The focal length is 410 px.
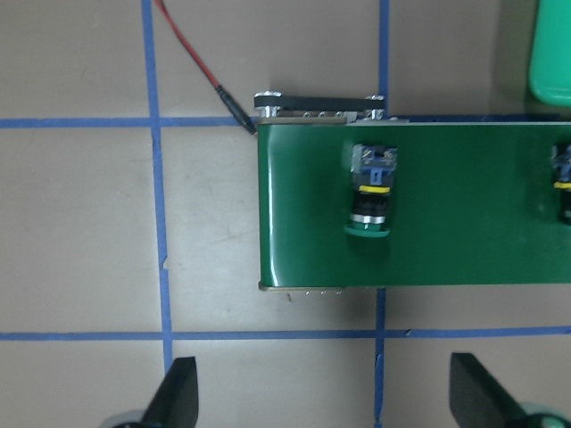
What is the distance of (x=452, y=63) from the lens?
0.425 meters

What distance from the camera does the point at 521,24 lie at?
0.420m

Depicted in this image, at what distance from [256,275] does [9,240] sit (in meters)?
0.272

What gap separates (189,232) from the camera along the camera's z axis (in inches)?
17.71

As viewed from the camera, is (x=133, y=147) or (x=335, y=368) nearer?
(x=133, y=147)

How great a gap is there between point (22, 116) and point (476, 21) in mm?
478

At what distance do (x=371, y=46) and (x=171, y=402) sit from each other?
39.7 cm

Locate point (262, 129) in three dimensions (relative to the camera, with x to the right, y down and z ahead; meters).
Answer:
(-0.022, -0.076, 0.363)

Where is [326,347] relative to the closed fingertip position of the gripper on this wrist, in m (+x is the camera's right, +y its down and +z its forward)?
(0.031, 0.093, 0.311)

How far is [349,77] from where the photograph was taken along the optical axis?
1.397 feet

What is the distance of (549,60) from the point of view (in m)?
0.422

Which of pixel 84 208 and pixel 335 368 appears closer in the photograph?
pixel 84 208

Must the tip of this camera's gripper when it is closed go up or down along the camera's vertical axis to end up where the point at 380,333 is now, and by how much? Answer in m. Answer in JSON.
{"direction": "down", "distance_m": 0.077}

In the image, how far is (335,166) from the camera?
1.211ft

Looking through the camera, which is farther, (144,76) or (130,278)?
(130,278)

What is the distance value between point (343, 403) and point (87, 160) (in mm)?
395

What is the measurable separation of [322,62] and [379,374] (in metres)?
0.351

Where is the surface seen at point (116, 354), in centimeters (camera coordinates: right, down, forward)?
(-19.6, 15.8, 47.1)

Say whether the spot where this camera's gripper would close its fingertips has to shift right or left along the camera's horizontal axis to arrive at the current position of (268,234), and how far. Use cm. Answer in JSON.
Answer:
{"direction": "left", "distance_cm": 3.0}

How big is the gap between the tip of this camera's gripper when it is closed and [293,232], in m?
0.220

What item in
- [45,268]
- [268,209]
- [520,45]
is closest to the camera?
[268,209]

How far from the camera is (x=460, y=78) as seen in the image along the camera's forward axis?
1.401ft

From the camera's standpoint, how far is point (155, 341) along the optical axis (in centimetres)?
46.9

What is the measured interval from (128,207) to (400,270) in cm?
28.8

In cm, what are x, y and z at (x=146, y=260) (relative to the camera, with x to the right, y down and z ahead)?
(-15.5, 5.0, 45.5)

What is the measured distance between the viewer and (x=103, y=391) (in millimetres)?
478

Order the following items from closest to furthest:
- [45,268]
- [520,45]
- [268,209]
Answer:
1. [268,209]
2. [520,45]
3. [45,268]
